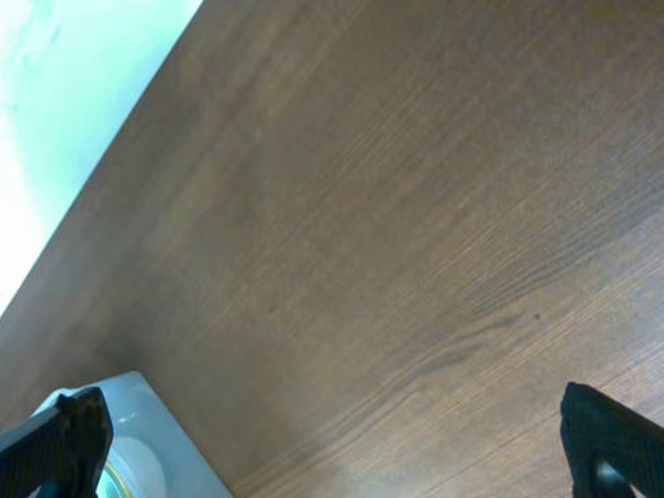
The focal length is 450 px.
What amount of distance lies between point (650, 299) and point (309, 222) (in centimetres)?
27.4

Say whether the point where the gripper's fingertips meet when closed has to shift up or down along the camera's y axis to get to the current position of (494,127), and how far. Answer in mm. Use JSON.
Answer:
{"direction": "up", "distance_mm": 129}

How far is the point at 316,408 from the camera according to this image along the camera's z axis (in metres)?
0.432

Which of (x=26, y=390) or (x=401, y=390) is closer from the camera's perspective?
(x=401, y=390)

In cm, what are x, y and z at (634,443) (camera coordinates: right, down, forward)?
(4.9, 3.2, 7.3)

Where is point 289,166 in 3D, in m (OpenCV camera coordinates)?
(-0.040, -0.078, 0.425)

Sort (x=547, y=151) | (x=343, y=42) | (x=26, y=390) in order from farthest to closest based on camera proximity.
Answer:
(x=26, y=390)
(x=343, y=42)
(x=547, y=151)

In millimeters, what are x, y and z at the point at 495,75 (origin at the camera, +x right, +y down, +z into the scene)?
(127, -134, 347)

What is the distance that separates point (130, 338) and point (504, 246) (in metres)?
0.425

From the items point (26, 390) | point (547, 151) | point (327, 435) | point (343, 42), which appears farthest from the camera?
point (26, 390)

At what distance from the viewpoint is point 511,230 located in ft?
1.151

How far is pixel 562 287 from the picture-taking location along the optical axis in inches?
13.36

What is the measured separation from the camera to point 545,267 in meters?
0.343

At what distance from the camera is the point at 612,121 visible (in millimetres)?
318

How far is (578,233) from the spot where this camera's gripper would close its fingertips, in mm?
304

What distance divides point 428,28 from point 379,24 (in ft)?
0.139

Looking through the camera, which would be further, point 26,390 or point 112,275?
point 26,390

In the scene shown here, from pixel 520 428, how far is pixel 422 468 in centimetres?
9.4

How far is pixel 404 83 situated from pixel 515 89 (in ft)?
0.286

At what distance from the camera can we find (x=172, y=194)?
0.484 meters

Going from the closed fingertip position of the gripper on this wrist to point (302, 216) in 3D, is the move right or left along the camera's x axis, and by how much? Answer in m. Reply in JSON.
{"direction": "left", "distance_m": 0.026}

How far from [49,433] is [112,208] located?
19.69 inches

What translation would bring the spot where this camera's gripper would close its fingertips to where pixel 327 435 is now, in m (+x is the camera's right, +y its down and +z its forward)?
(-0.003, 0.144, 0.335)

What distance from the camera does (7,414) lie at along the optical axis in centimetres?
63.8

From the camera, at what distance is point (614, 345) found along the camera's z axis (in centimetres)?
32.9

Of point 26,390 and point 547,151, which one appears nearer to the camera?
point 547,151

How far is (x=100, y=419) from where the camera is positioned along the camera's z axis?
3.60 inches
